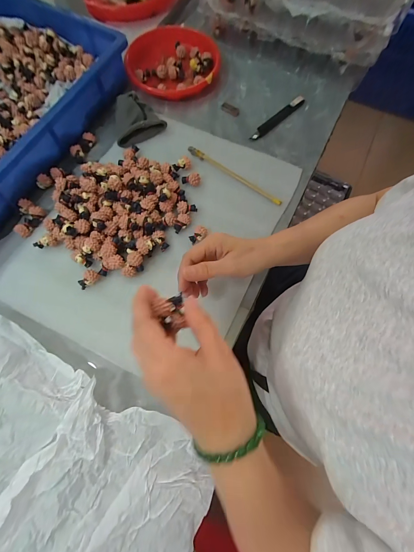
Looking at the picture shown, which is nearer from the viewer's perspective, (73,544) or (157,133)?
(73,544)

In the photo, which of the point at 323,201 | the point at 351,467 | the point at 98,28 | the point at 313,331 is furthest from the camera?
the point at 323,201

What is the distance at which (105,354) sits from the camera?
34.3 centimetres

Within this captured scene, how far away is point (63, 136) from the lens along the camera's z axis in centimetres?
42.0

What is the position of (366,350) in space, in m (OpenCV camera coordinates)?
(0.116, 0.054, 0.188)

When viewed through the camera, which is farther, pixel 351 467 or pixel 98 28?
pixel 98 28

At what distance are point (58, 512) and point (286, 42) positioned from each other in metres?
0.790

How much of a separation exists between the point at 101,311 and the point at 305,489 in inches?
14.73

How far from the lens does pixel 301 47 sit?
0.493 m

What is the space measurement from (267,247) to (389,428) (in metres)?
0.198

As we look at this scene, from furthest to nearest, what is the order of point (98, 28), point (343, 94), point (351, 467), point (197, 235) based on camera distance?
point (343, 94) > point (98, 28) > point (197, 235) > point (351, 467)

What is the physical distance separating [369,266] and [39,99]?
1.958 ft

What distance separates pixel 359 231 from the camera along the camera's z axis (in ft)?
0.851

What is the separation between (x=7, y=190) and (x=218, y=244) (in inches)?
13.12

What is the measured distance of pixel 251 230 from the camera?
1.331 feet

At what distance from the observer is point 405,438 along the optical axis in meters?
0.141

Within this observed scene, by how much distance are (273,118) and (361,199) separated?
0.767 ft

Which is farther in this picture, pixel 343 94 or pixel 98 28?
pixel 343 94

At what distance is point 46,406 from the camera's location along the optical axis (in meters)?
0.282

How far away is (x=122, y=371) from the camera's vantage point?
0.337 m

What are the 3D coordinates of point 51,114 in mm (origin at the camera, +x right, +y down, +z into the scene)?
(-232, -241, 385)

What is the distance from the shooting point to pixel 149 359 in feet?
0.564

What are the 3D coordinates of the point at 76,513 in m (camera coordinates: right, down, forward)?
(-0.130, 0.236, 0.256)
